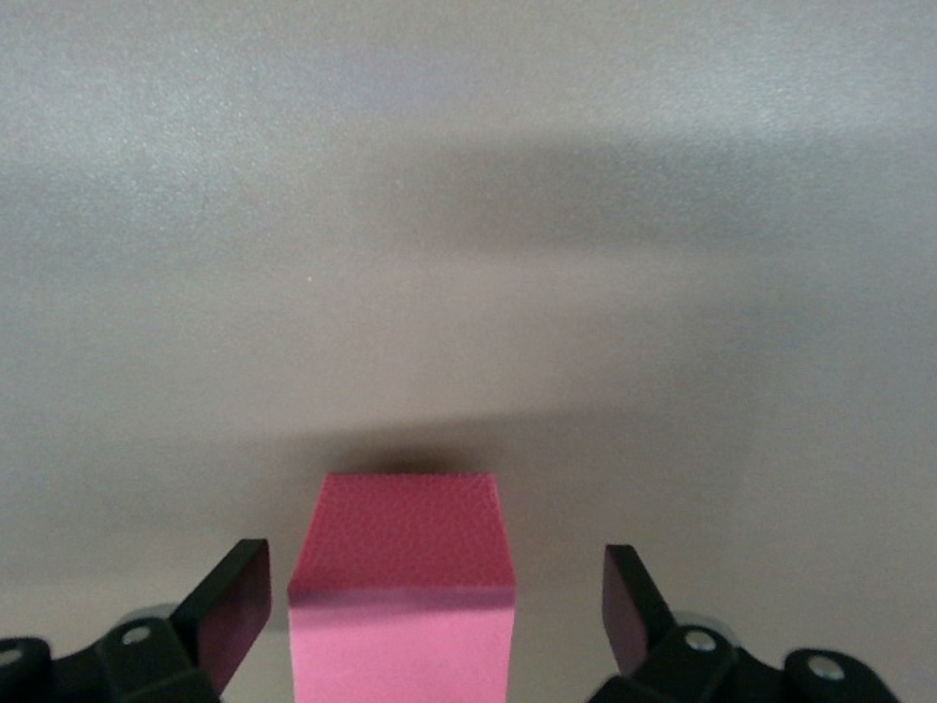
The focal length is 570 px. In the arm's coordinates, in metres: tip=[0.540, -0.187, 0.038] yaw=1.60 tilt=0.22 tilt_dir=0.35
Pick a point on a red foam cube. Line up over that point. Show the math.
Red foam cube: at (403, 586)
Where the gripper would land: (437, 572)
Offset right in the image ≈ -0.008 m
Offset up in the image ≈ 0.010 m (as if seen from straight overhead; perspective puts the point's pixel below the landing spot)
Image right, in the arm's axes = (cos(yaw), sin(yaw)) = (cos(1.60), sin(1.60)) = (-0.029, 1.000)
Image up, in the arm's axes = (-sin(yaw), cos(yaw)) = (-1.000, -0.029)
Move = offset right × image right + offset up × image up = -0.008 × (-0.029, 1.000) + 0.010 × (-1.000, -0.029) = (-0.010, -0.008) m
New position = tip + move = (0.540, -0.187) + (-0.010, -0.008) = (0.530, -0.195) m
Length of the move = √((-0.010)² + (-0.008)²) = 0.013 m
Lined up already (within 0.02 m)? 0.013 < 0.02, so yes
